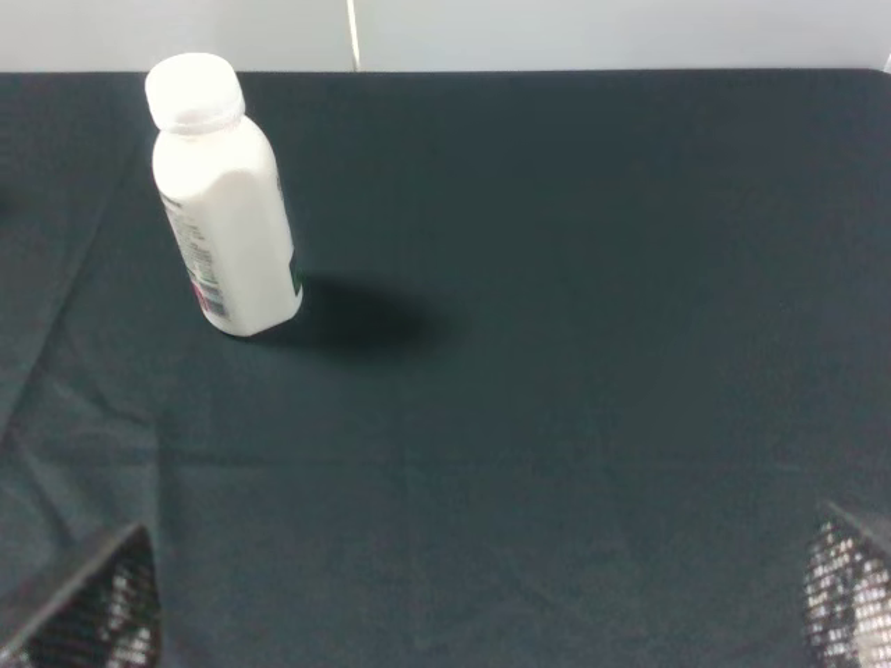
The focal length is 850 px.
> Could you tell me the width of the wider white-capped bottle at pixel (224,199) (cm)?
roughly 5.6 centimetres
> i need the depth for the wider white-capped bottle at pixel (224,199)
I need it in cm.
roughly 41.0 centimetres
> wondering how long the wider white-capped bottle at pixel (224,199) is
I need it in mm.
roughly 155 millimetres
